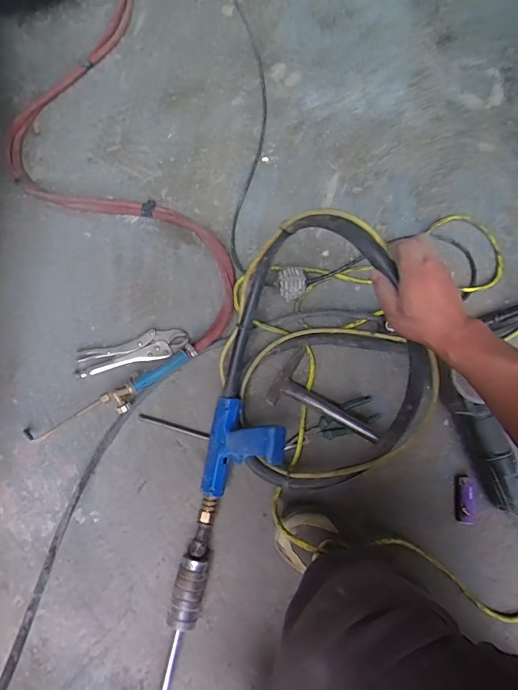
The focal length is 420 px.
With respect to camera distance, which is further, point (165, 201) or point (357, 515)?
point (165, 201)

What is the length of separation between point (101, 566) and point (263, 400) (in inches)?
15.21

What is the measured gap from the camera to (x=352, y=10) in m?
0.971

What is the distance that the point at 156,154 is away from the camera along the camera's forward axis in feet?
2.937

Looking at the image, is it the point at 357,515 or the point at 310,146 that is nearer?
the point at 357,515

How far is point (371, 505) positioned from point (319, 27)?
1.048 metres

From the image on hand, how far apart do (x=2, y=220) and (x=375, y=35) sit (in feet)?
3.018

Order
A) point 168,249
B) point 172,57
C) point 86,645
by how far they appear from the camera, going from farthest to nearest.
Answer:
point 172,57, point 168,249, point 86,645

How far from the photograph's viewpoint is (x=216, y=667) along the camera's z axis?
662 mm

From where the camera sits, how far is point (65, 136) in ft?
2.990

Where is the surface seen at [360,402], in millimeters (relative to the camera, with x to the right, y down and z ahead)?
(184, 104, 754)

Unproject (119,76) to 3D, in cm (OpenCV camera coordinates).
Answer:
(-31.6, -61.0, 94.5)

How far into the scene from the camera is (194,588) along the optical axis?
0.651 metres

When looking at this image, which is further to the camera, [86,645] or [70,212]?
[70,212]

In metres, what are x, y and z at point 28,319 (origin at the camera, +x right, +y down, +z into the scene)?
(-0.438, -0.048, 0.791)

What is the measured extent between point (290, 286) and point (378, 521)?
0.443 metres

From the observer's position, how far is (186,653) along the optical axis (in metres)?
0.663

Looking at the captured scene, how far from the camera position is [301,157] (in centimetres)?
88.7

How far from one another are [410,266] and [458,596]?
0.566 meters

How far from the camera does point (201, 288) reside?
0.818 m

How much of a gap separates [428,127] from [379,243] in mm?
569

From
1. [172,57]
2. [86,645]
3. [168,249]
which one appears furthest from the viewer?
[172,57]

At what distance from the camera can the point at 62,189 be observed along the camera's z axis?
87.6 cm
